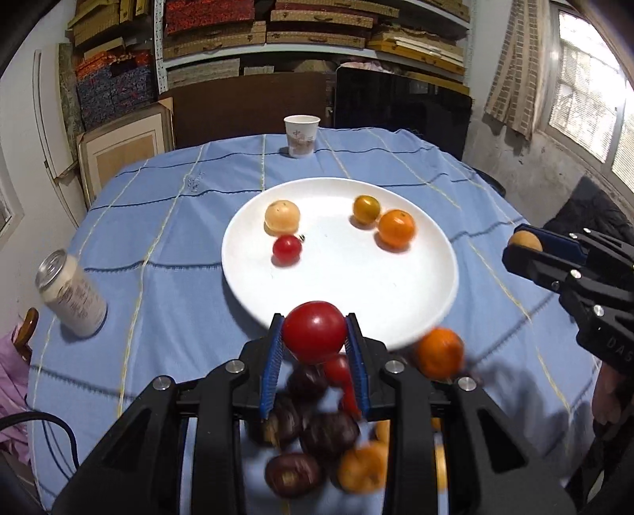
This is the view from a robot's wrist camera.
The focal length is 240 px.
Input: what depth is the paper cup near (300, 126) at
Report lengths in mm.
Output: Approx. 423 mm.
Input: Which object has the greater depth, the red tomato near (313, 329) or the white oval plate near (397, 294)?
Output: The white oval plate.
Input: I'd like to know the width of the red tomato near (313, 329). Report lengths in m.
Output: Approx. 0.029 m.
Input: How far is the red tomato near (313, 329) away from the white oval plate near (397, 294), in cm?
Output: Approx. 16.3 cm.
